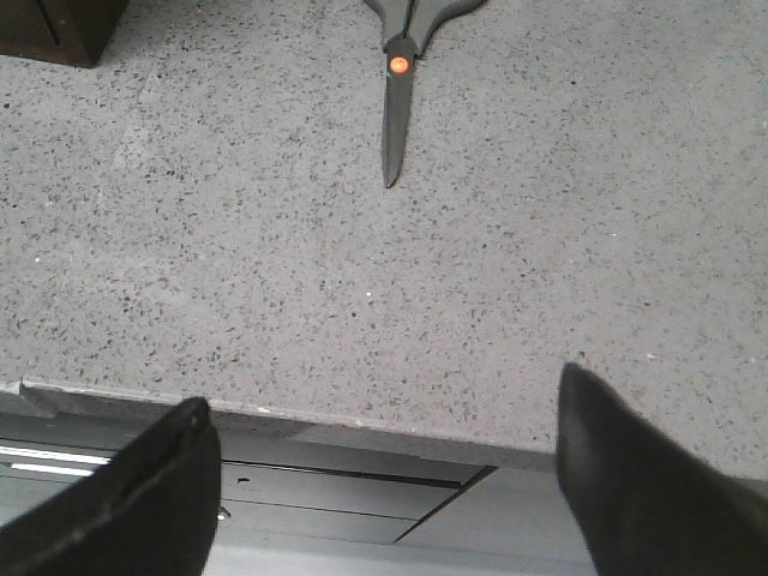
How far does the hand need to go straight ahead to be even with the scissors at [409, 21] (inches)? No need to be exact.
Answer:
11 inches
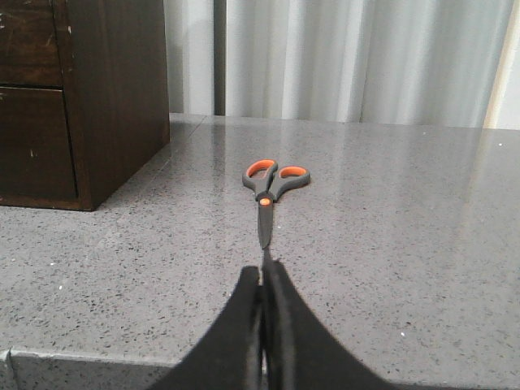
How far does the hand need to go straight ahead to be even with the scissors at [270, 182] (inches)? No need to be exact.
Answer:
13 inches
